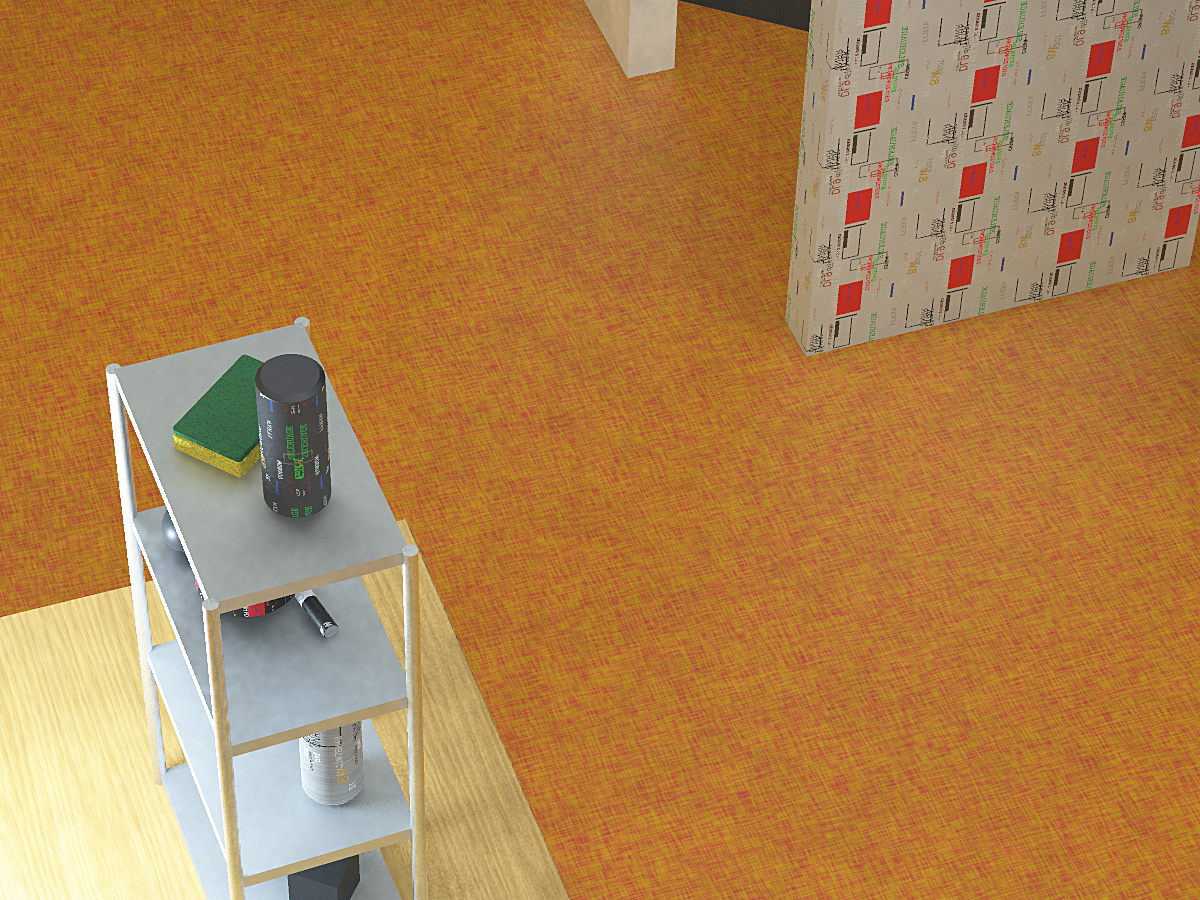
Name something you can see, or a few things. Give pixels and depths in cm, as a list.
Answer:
- can (293, 435): 256.2 cm
- sponge (224, 421): 267.1 cm

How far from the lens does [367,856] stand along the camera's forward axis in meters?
3.049

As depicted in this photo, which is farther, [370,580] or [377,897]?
[370,580]

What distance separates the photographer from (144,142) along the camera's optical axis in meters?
4.678

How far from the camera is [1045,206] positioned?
14.298 ft

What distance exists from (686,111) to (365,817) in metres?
2.068

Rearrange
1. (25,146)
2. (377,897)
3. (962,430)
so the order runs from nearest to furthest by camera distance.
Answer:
1. (377,897)
2. (962,430)
3. (25,146)

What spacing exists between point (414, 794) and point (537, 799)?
1076mm

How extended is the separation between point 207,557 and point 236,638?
0.185m

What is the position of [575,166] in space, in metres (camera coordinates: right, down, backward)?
(-0.034, -0.391, -4.661)

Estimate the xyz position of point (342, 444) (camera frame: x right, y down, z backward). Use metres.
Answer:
(-0.205, -0.004, -2.690)

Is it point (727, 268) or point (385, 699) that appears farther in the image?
point (727, 268)

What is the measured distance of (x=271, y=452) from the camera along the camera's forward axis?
2582mm

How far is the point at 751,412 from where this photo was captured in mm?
4331

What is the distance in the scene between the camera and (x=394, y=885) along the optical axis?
3.027 meters

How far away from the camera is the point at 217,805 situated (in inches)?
112.93

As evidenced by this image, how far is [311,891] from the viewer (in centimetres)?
298.2

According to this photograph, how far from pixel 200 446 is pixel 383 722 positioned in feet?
1.928
